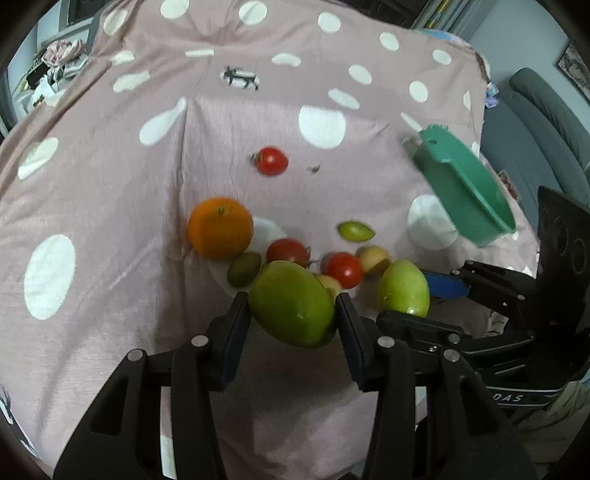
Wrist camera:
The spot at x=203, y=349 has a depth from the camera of 7 centimeters.
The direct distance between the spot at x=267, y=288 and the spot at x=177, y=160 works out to 12 centimeters.
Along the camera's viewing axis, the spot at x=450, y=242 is 20 centimeters out.
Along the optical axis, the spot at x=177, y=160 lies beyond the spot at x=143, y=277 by 5 centimeters.
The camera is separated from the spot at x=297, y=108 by 24 centimeters.
